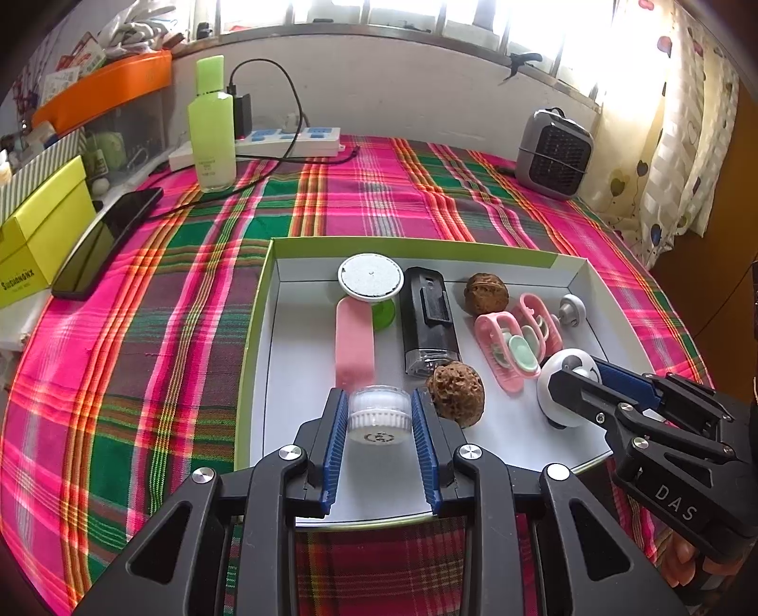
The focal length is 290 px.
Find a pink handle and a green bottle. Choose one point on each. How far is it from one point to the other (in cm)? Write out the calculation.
Pink handle: pixel (354, 341), depth ~ 13.2 cm
Green bottle: pixel (212, 128), depth ~ 21.0 cm
Offset in the image plane ~ 25.7 cm
Depth offset = 21.0 - 13.2 = 7.8 cm
Distance = sqrt(offset in the image plane**2 + depth offset**2) = sqrt(25.7**2 + 7.8**2) = 26.9 cm
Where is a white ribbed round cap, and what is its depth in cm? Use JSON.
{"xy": [378, 420], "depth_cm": 10.7}
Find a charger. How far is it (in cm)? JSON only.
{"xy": [242, 115], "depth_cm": 29.1}
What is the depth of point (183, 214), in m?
0.230
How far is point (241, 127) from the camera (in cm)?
30.5
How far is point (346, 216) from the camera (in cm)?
24.3
